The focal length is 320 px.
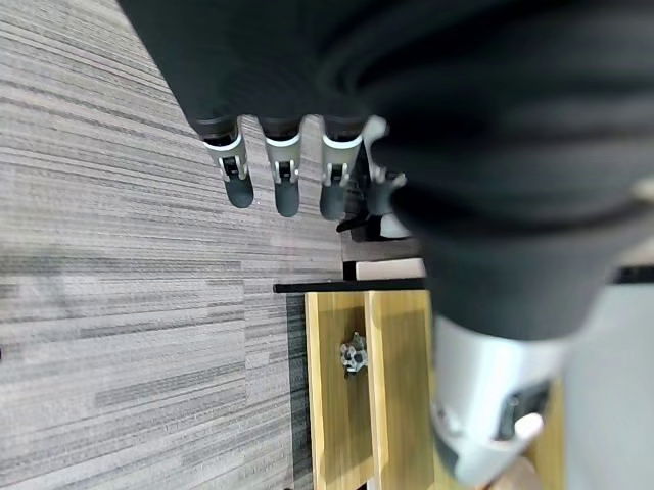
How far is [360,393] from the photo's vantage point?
87.4cm

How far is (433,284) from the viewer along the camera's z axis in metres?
0.062

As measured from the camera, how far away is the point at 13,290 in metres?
0.477

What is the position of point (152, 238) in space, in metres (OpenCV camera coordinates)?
(-0.355, -0.051, 0.621)

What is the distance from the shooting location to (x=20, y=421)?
1.559ft

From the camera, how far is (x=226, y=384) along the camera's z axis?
2.360 ft

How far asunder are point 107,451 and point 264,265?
46.3cm

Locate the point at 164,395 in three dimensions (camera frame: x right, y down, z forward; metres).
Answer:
(-0.336, 0.256, 0.625)

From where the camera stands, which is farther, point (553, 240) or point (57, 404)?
point (57, 404)

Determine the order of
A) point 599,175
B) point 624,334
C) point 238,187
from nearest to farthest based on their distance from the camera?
point 599,175
point 238,187
point 624,334

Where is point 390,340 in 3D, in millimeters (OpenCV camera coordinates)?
(120, 164, 691)

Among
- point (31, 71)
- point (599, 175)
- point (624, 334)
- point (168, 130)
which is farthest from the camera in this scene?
point (168, 130)

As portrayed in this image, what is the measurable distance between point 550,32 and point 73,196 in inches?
27.04

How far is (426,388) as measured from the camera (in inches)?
30.91

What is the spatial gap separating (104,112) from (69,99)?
0.051m

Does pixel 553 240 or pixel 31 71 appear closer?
pixel 553 240

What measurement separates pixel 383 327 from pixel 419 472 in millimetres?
369

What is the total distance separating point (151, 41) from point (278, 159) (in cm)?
9.6

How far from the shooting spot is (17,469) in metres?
0.468

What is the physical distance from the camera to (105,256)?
22.21 inches

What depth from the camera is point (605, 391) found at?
1.914 feet

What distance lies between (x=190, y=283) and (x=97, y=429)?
0.963 ft

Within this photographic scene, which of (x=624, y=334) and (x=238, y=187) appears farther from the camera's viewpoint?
(x=624, y=334)
